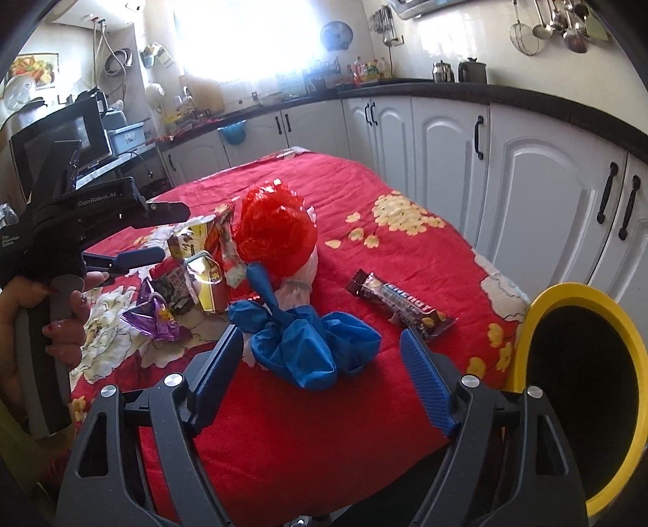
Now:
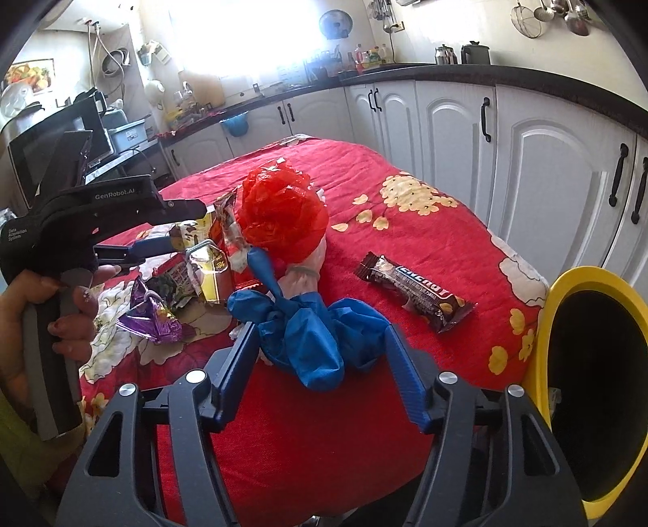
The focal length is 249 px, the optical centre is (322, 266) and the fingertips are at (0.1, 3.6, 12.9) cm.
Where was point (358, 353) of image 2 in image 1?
[347, 360]
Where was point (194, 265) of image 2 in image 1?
[191, 275]
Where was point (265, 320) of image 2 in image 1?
[262, 329]
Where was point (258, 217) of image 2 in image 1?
[253, 233]
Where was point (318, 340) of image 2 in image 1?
[314, 347]
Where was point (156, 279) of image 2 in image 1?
[155, 282]
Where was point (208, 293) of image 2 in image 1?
[205, 303]
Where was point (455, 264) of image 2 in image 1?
[439, 281]
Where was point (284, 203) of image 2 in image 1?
[278, 222]
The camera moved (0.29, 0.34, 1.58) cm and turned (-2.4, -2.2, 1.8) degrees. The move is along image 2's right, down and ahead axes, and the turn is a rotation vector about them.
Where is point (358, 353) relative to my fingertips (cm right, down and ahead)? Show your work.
Match in image 1: (347, 360)
Lens distortion: small
With the camera's turn undone = (347, 360) rotated by (2.4, 2.2, -1.8) degrees = (359, 348)
Parallax in y = 348 - 353 = -5 px, too small to triangulate
Depth by eye ≈ 11.2 cm
Right of the camera ≈ 1.7 cm
Down from the camera ≈ 4.2 cm
From the fingertips = (right, down, depth) - fingertips = (1.7, 4.2, 11.2) - (0.1, 3.6, 12.9) = (1.6, 0.6, -1.7) cm
Between the fingers? yes
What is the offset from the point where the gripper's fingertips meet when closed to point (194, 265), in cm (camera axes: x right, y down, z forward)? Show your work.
Match in image 1: (191, 275)
Lens distortion: too large to triangulate
Depth by eye ≈ 17.0 cm
Right of the camera ≈ -9.7 cm
Down from the camera ≈ -0.1 cm
From the fingertips = (right, down, depth) - fingertips = (-9.7, -0.1, 17.0) - (0.1, 3.6, 12.9) = (-9.8, -3.7, 4.1) cm
Between the fingers? no
